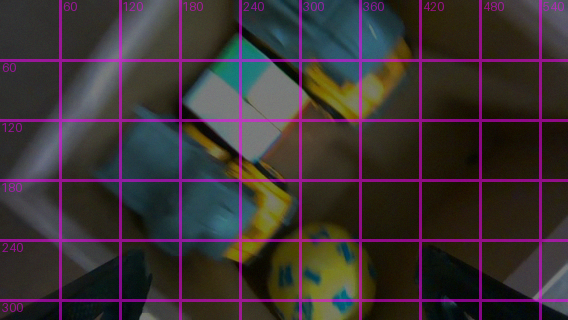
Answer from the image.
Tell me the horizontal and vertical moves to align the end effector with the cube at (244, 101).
Left 22 mm / up 31 mm.
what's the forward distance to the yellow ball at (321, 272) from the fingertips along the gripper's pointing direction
42 mm.
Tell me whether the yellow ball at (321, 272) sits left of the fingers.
No.
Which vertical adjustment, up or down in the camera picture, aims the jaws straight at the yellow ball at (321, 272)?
Down.
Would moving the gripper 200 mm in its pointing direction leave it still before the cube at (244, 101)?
No.
